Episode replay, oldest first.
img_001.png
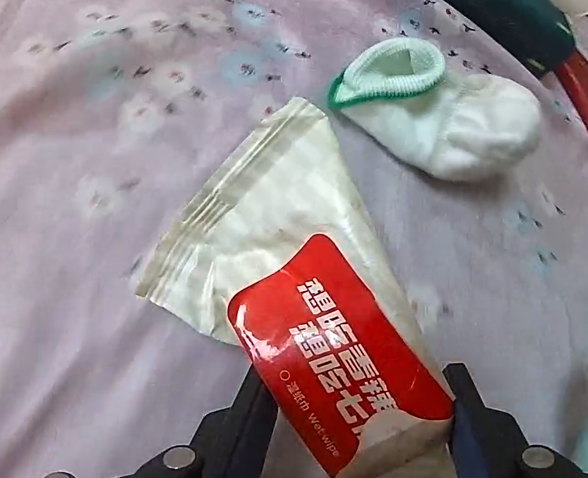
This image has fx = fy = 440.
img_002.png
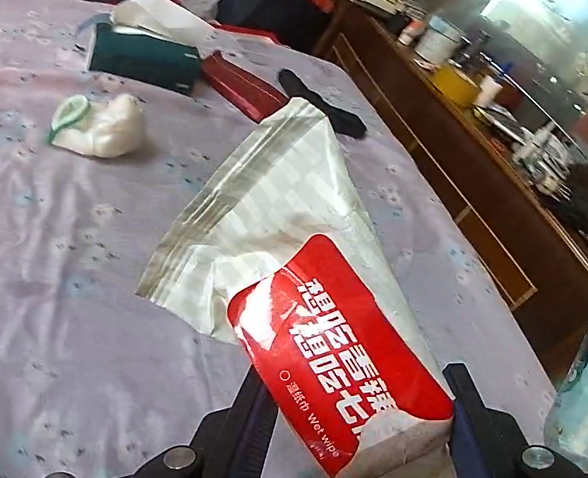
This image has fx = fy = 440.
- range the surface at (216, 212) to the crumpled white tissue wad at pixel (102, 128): 12.3 in
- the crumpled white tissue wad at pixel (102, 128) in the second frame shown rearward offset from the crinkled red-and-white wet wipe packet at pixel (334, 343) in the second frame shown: 10.7 in
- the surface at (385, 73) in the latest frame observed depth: 40.4 in
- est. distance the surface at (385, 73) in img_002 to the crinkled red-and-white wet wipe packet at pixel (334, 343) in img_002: 41.3 in
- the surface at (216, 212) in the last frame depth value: 4.7 in
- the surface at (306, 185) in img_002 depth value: 4.4 in
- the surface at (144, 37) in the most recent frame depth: 19.0 in
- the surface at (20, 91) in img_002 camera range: 15.7 in
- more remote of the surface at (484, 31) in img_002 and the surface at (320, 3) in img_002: the surface at (320, 3) in img_002
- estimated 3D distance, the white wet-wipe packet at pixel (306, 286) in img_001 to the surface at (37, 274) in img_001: 3.8 in
